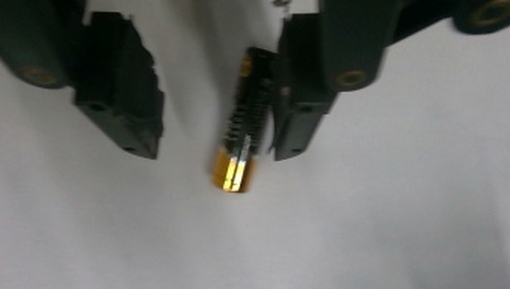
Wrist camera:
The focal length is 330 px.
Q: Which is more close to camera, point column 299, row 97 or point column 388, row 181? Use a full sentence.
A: Between point column 299, row 97 and point column 388, row 181, the one that comes first in depth is point column 299, row 97.
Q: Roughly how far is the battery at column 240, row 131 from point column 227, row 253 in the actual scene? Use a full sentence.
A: The vector from the battery at column 240, row 131 to point column 227, row 253 has a length of 5.4cm.
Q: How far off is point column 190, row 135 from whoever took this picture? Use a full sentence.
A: From the look of it, point column 190, row 135 is 12.4cm from the camera.
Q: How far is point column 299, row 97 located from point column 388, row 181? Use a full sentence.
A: The actual distance between point column 299, row 97 and point column 388, row 181 is close to 7.7cm.
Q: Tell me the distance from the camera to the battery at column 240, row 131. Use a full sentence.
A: From the lens, the battery at column 240, row 131 is about 11.1cm away.
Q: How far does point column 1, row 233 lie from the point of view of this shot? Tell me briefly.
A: The depth at point column 1, row 233 is 12.7cm.
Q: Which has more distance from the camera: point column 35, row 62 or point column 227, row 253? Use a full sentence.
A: Measured from the camera, the farther of point column 227, row 253 and point column 35, row 62 is point column 227, row 253.
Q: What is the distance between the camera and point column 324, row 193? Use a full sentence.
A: The camera sees point column 324, row 193 at a depth of 13.0cm.
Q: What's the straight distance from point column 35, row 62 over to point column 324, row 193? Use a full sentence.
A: The real-world distance between point column 35, row 62 and point column 324, row 193 is approximately 10.4cm.
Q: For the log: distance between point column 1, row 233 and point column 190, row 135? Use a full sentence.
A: Between point column 1, row 233 and point column 190, row 135, the distance is 8.6cm.
